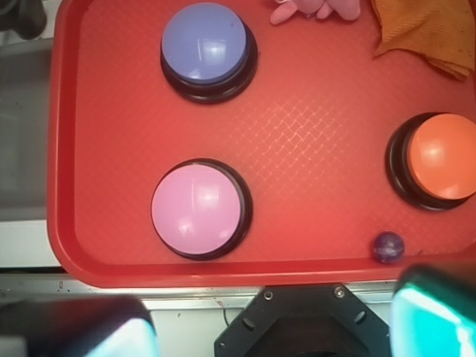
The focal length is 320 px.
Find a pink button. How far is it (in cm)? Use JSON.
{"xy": [197, 210], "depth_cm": 23.0}
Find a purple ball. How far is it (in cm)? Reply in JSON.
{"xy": [388, 247], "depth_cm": 25.4}
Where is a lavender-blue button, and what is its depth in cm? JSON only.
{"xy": [207, 48], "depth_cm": 24.9}
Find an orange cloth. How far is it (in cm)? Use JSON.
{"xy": [421, 17], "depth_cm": 25.9}
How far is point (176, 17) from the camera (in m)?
0.250
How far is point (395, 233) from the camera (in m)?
0.261
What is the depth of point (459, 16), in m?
0.264
